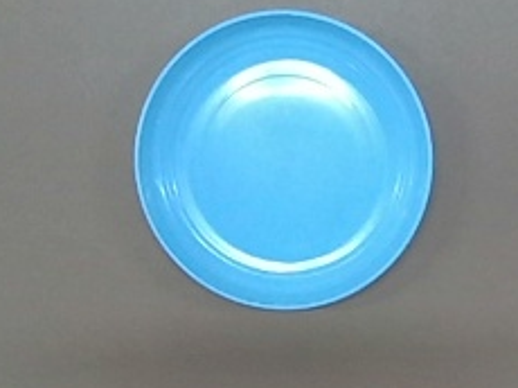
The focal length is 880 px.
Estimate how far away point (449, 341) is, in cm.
61.9
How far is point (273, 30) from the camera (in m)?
0.573
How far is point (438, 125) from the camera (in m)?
0.598
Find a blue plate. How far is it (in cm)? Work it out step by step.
Pixel: (282, 136)
Opposite edges: (136, 160), (431, 160)
Span in the image = 431 − 136 = 295 px
True span ≈ 19.5 cm
Depth = focal length × true span / span in the image = 880 × 19.5 / 295 = 58.2 cm
